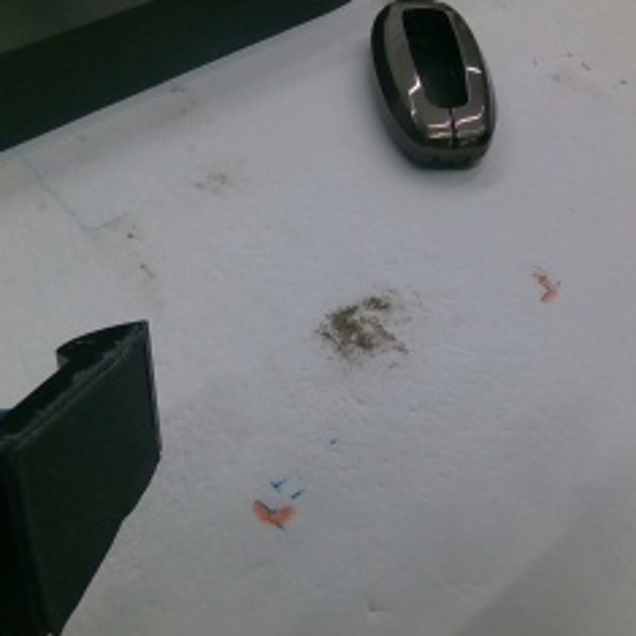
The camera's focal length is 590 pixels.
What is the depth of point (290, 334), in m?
0.16
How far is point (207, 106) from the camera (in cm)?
21.8
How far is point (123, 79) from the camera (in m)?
0.21
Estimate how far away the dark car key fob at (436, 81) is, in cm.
21.4
